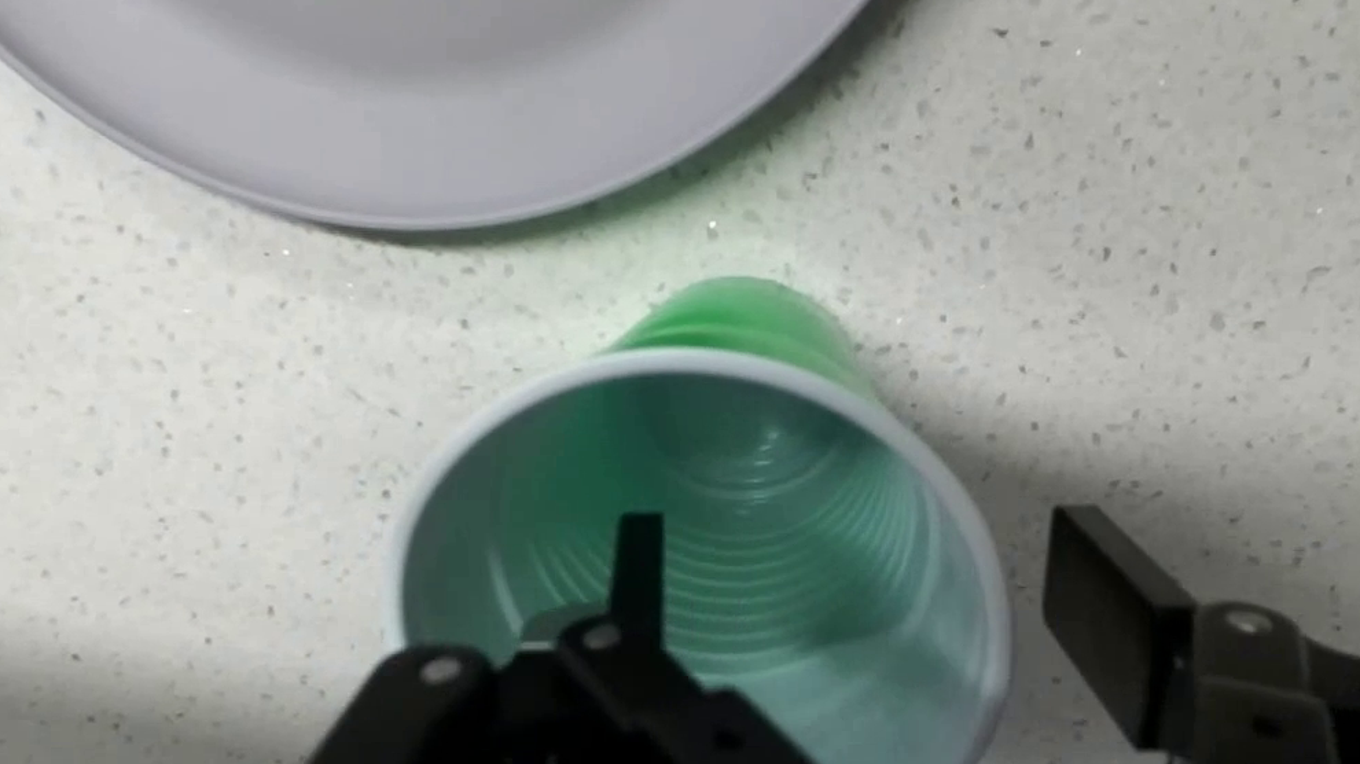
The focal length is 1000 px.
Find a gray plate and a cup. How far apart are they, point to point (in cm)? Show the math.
Gray plate: at (400, 100), depth: about 23.2 cm
Cup: at (717, 428), depth: about 25.1 cm
Difference in the image plane: about 10.6 cm
Depth difference = 25.1 - 23.2 = 1.9 cm
Total distance = sqrt(difference in the image plane^2 + depth difference^2) = sqrt(10.6^2 + 1.9^2) = 10.8 cm
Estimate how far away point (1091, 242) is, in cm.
23.1
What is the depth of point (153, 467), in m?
0.287
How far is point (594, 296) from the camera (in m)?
0.251
